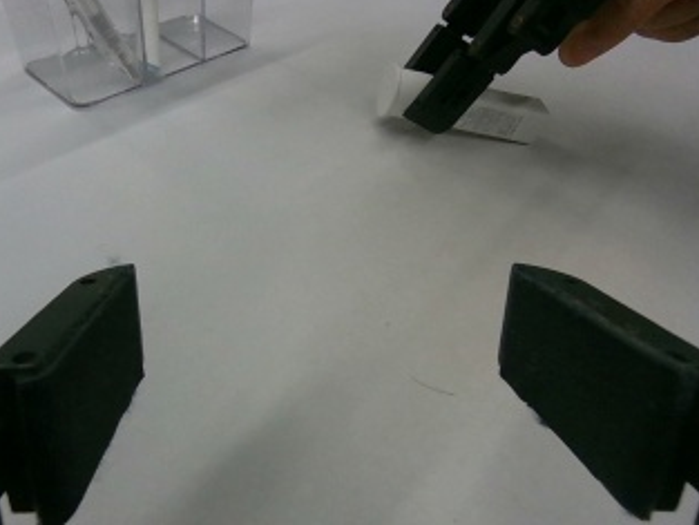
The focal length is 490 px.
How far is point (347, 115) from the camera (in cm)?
27.3
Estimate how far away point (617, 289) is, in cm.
20.4
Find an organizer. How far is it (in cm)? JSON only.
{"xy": [103, 39], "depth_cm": 23.3}
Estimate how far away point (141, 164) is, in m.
0.225
